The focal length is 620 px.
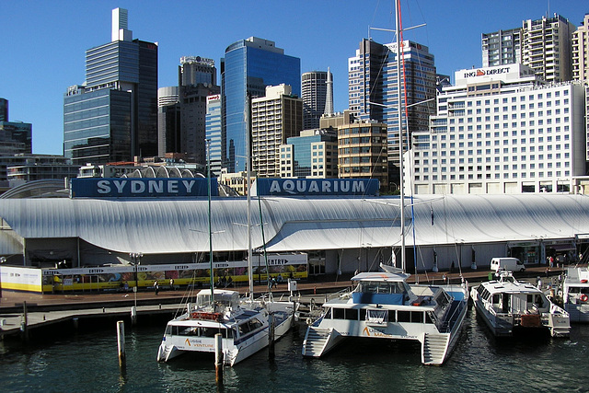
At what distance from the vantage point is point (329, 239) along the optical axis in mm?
63719

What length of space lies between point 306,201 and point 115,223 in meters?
20.8

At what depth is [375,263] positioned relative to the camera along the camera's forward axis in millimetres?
64438

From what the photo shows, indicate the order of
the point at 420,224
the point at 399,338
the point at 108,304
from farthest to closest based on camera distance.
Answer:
the point at 420,224
the point at 108,304
the point at 399,338

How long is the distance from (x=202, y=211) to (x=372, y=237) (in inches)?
702

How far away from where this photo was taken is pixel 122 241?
57.3m

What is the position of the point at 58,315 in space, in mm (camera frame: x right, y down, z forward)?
(-17440, 8771, 45938)

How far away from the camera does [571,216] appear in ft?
257

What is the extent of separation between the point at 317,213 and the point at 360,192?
12.2 m

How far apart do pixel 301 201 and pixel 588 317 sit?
3169 cm

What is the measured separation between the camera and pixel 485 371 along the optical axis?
117ft

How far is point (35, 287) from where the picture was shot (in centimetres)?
5266

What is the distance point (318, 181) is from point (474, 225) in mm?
18616

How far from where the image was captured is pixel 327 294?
53.8 m

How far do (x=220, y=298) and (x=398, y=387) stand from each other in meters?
13.2

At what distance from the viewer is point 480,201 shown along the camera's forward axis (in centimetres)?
7525

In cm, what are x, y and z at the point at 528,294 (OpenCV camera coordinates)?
(1649, 693, 4378)

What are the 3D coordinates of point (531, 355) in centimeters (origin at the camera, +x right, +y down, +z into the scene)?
(1469, 987, 3853)

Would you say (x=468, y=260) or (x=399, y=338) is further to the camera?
(x=468, y=260)

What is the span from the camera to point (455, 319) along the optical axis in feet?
140

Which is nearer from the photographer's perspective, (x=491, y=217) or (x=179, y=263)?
(x=179, y=263)

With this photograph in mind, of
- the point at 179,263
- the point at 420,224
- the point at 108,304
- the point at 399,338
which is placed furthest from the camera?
the point at 420,224

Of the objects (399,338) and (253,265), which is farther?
(253,265)
